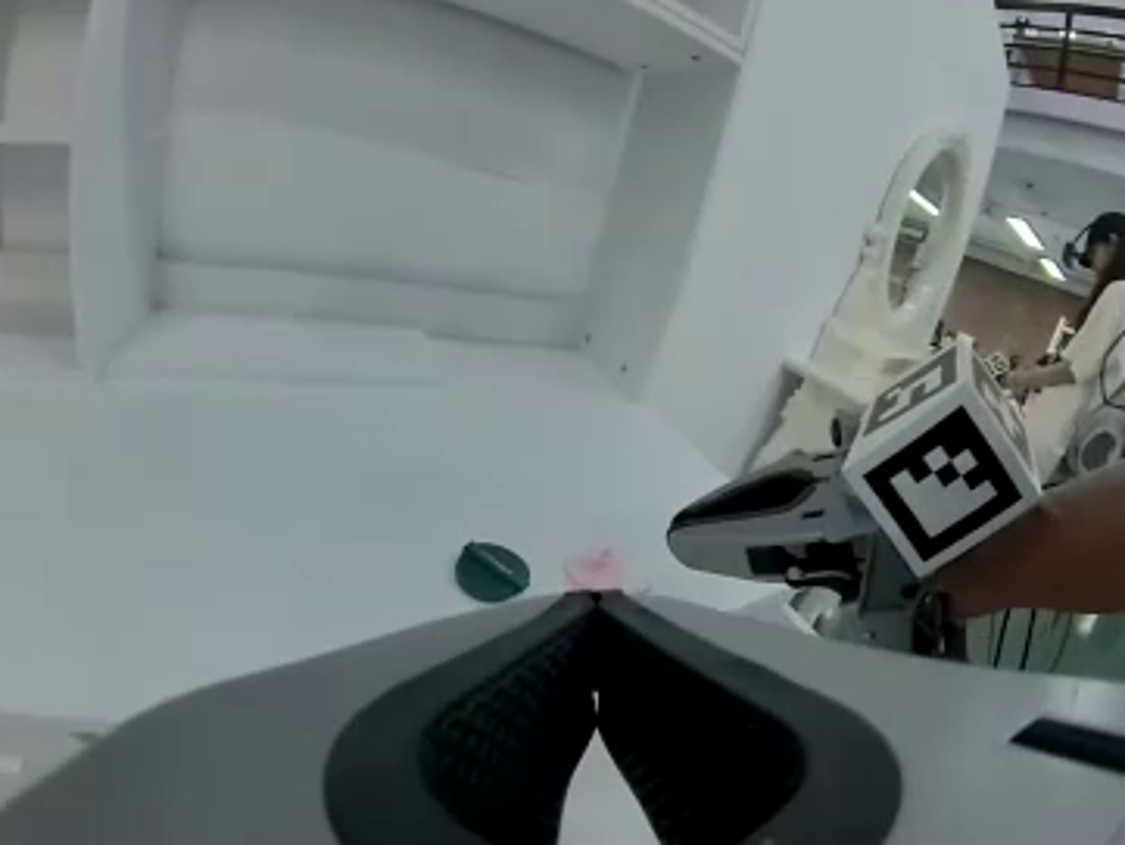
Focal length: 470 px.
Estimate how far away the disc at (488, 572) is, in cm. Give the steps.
True size ~ 5.6 cm
Endpoints: (453, 572), (531, 572)
Size in the image = 531 - 453 = 78 px
Distance = focal length * true size / size in the image = 470 * 5.6 / 78 = 33.7 cm
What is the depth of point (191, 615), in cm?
21.5
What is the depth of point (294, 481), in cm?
35.4
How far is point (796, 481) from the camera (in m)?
0.266
